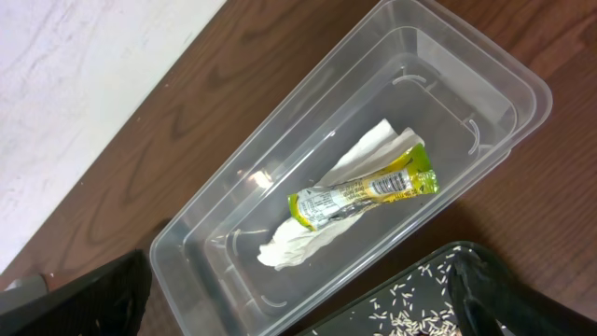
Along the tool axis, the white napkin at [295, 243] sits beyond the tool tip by 176 millimeters.
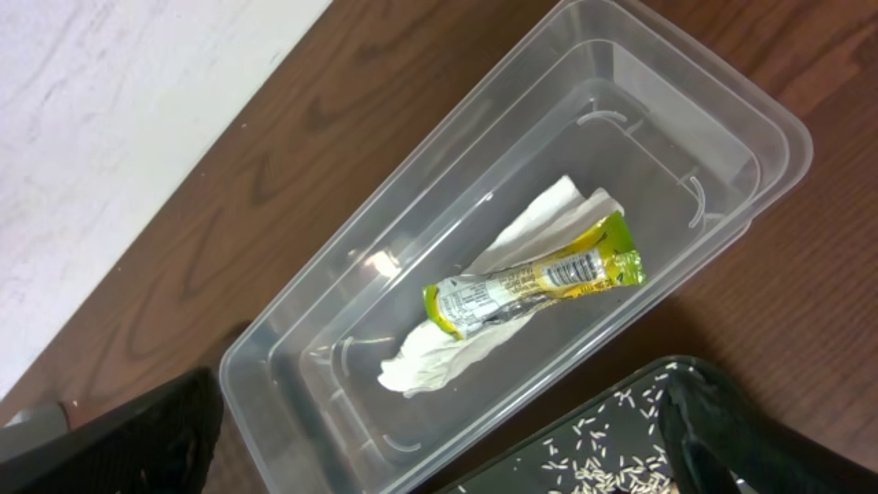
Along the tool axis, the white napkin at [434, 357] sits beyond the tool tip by 175 millimeters.
